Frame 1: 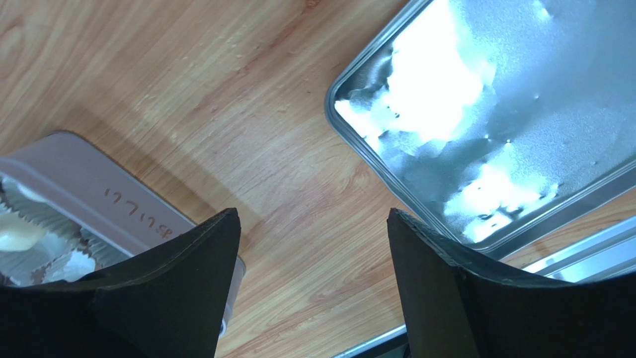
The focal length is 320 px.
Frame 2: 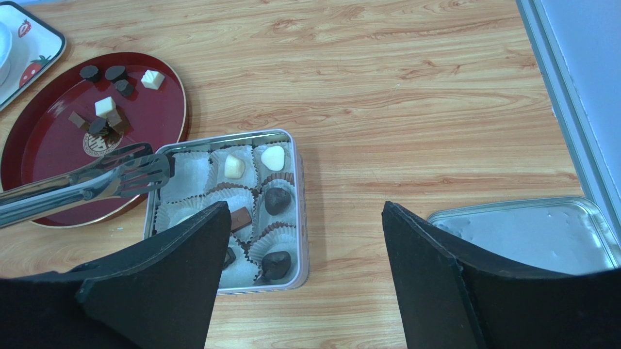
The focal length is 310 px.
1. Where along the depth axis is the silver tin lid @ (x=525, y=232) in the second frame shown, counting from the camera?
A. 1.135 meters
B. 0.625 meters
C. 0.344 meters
C.
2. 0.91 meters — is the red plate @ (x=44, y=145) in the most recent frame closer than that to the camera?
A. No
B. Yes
B.
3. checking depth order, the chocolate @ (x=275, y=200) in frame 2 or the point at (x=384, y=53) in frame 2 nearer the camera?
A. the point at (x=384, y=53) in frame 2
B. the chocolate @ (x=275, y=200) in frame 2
B.
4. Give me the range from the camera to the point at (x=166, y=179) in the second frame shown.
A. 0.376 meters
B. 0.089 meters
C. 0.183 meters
A.
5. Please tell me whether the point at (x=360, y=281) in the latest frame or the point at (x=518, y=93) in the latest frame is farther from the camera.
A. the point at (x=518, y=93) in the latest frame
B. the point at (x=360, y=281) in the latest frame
A.
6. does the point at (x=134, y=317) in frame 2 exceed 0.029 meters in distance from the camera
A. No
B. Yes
B.
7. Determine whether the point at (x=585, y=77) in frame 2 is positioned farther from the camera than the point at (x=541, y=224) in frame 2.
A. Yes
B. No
A.
